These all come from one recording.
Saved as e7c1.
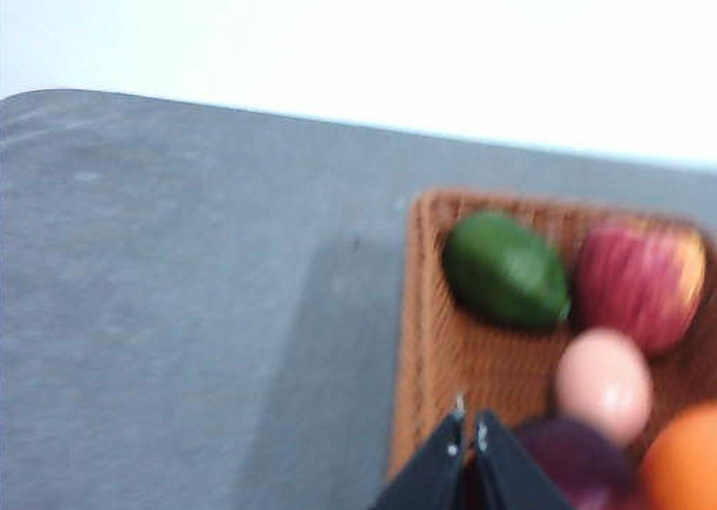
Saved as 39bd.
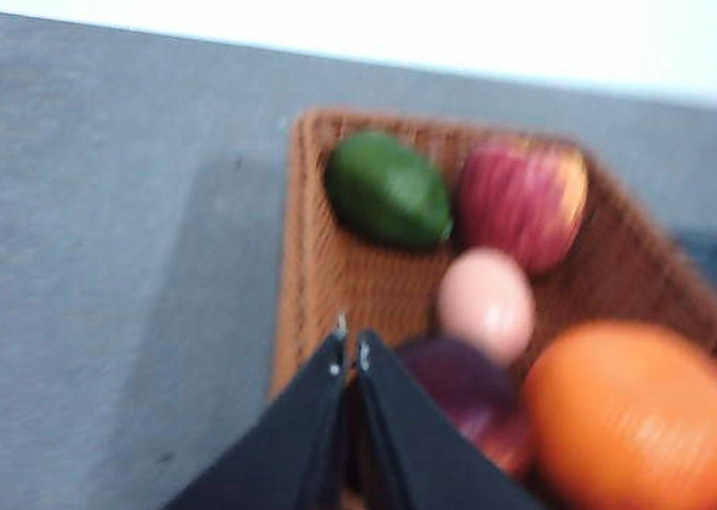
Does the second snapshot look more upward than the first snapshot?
no
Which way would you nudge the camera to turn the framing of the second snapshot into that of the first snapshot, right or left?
left
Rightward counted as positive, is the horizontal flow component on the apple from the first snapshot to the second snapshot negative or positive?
negative
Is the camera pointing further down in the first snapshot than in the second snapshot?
no
